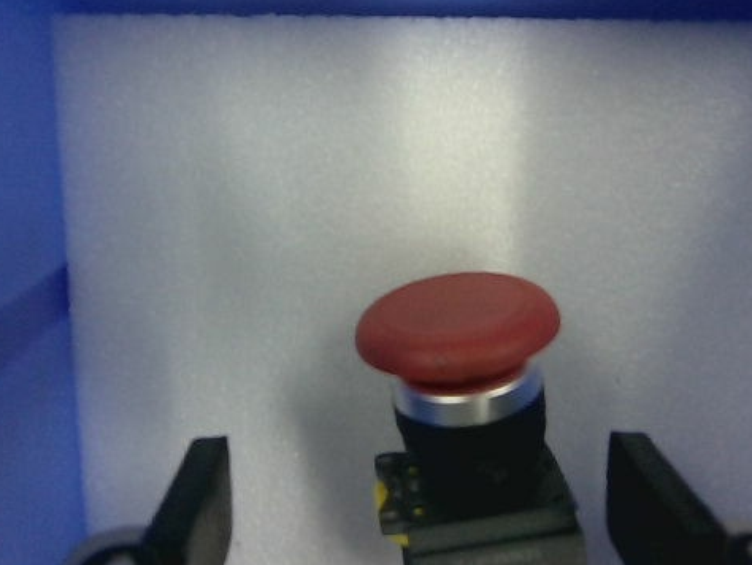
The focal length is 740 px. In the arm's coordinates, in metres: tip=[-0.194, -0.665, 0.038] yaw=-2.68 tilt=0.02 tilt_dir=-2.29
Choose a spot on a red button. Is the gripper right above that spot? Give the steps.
Red button: at (462, 332)
Going straight down, the gripper lands at: (415, 462)
Error right in the picture ≈ 0.007 m
Error up in the picture ≈ 0.034 m
Picture right, in the arm's axes = (cos(yaw), sin(yaw)) = (cos(-2.68), sin(-2.68)) = (-0.895, -0.445)
Picture up, in the arm's axes = (-sin(yaw), cos(yaw)) = (0.445, -0.895)
Move = error right × picture right + error up × picture up = 0.007 × (-0.895, -0.445) + 0.034 × (0.445, -0.895) = (0.009, -0.034) m
Goal = tip + move = (-0.194, -0.665) + (0.009, -0.034) = (-0.185, -0.699) m
Length of the move = √(0.009² + (-0.034)²) = 0.035 m
Lined up (within 0.02 m)? 0.035 ≥ 0.02, so no
